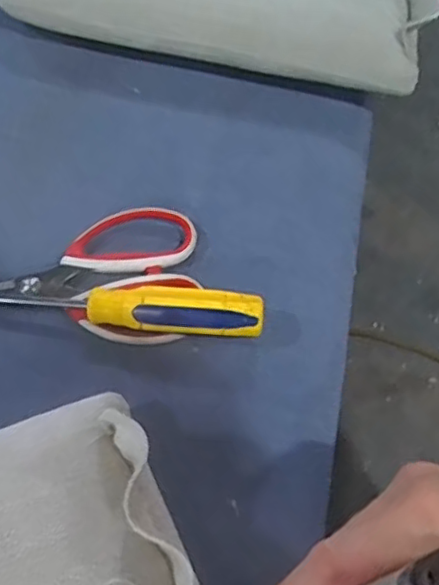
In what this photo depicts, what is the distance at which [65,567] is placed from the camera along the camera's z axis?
0.31 m

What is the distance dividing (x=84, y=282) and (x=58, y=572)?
7.18 inches

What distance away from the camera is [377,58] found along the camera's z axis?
1.602ft

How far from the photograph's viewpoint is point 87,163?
477 millimetres

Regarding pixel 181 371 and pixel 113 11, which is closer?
pixel 181 371

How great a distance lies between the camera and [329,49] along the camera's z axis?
0.48 meters

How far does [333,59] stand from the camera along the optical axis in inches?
19.05

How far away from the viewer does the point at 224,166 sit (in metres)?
0.48

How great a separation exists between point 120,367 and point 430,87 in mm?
1345

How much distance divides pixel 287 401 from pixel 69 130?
27.1 centimetres

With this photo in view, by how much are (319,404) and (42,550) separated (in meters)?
0.20

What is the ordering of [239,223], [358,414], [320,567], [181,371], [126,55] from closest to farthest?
[320,567], [181,371], [239,223], [126,55], [358,414]

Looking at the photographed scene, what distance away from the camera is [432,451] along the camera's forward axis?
1133mm

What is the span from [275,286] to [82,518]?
8.12 inches

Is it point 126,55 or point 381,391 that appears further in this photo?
point 381,391

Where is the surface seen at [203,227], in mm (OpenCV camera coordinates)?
(-12, -49, 462)

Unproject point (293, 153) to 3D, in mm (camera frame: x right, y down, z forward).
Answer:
(61, -114, 498)

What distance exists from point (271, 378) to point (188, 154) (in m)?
0.19

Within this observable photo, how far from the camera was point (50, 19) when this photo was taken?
49.6cm

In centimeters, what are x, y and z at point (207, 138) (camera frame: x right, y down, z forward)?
(-1.0, -12.5, 49.1)

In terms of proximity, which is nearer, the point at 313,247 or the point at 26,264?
the point at 26,264

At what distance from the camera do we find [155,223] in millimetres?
461

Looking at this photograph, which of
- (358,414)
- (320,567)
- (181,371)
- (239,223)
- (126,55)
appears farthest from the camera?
(358,414)
